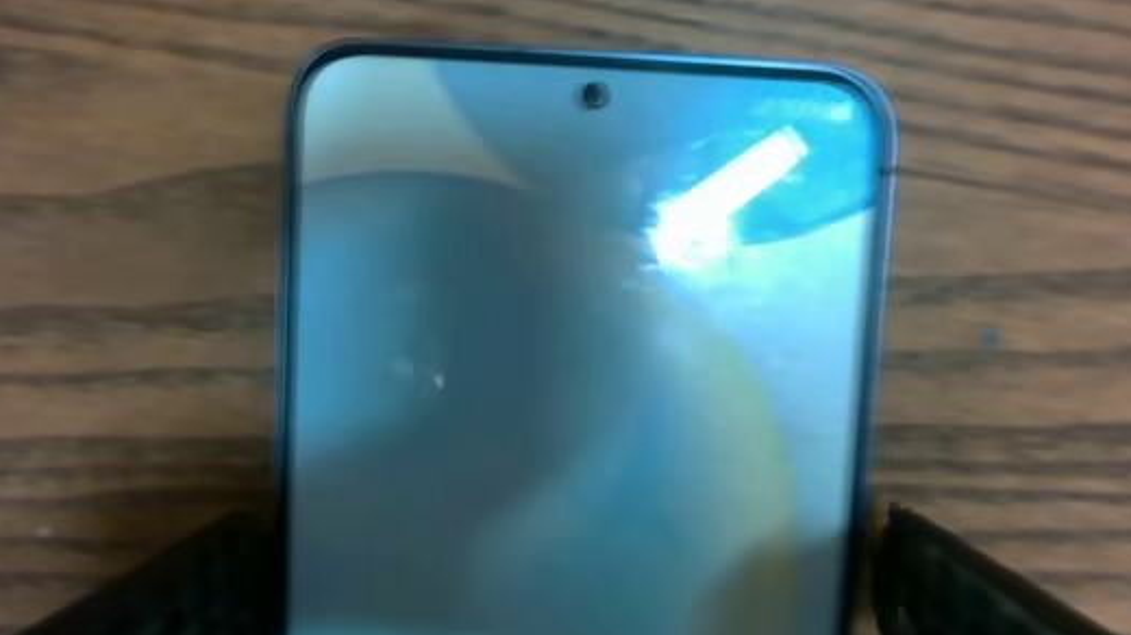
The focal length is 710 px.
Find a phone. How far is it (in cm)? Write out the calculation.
Location: (588, 225)
Opposite edges: (279, 363), (872, 390)
Apparent size = sqrt((872 - 279)**2 + (390 - 363)**2) = 594 px
Real size ~ 7.6 cm
Distance from the camera = focal length * real size / apparent size = 710 * 7.6 / 594 = 9.1 cm
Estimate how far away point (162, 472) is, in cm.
9.7
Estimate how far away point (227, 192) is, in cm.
9.5
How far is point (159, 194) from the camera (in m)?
0.09
